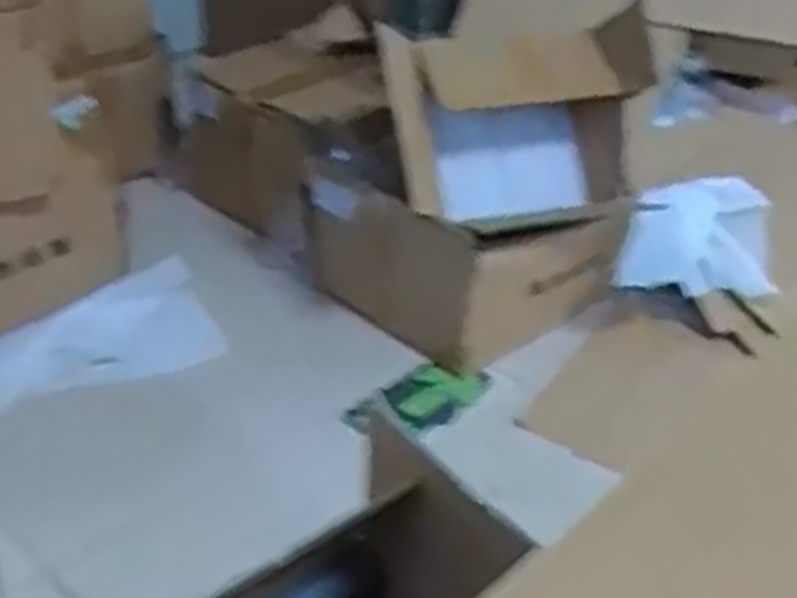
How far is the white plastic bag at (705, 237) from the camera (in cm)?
193.4
